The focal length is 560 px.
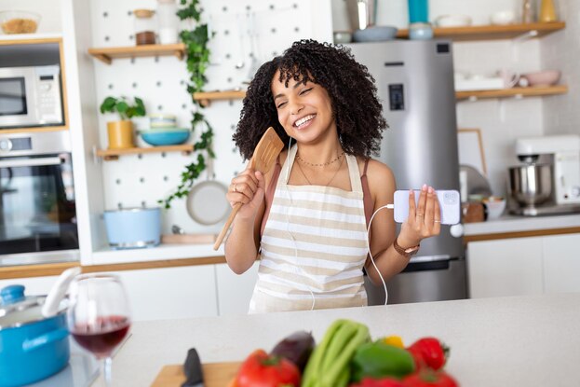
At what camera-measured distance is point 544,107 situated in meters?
3.48

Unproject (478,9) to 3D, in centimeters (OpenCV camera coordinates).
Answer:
(116, -113, 343)

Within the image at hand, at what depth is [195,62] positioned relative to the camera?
300cm

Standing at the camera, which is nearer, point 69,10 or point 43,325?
point 43,325

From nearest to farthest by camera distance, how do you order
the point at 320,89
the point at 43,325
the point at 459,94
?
the point at 43,325, the point at 320,89, the point at 459,94

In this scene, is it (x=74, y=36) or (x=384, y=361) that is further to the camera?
(x=74, y=36)

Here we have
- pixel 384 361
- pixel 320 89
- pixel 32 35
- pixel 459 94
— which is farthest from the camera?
pixel 459 94

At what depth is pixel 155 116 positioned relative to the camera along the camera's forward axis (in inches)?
115

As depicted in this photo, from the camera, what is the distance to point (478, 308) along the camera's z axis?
1288mm

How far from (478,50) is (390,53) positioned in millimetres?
990

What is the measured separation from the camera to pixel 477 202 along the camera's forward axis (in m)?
2.93

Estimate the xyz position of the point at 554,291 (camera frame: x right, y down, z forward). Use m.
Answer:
(1.34, 0.50, 2.84)

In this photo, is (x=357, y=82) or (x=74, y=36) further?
(x=74, y=36)

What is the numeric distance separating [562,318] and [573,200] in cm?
203

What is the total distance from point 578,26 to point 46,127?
2.90 m

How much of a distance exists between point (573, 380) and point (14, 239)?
8.26 ft

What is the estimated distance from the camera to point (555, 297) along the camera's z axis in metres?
1.36

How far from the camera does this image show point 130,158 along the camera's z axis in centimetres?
309

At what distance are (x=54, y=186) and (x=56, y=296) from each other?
1943 mm

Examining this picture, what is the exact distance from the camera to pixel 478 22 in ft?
11.3

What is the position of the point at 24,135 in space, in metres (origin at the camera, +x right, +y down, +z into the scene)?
(-1.28, -0.28, 2.69)

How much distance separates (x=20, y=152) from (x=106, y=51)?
0.65 metres

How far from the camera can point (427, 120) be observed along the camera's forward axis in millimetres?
2763
